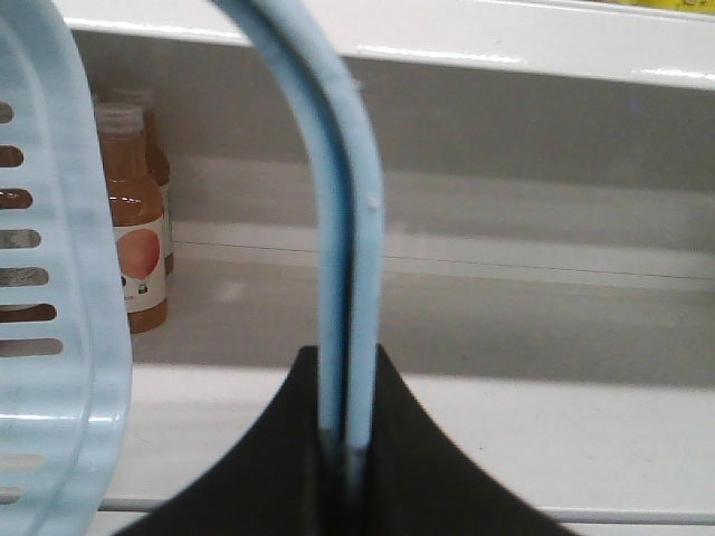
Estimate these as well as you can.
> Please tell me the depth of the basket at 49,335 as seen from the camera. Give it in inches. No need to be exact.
About 9 inches
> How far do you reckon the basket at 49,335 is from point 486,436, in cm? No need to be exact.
About 31 centimeters
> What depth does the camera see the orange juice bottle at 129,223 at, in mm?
About 457 millimeters
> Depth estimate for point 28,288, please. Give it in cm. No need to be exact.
About 23 centimeters
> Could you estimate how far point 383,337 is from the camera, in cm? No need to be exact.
About 53 centimeters
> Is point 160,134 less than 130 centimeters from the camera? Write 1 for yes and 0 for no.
1
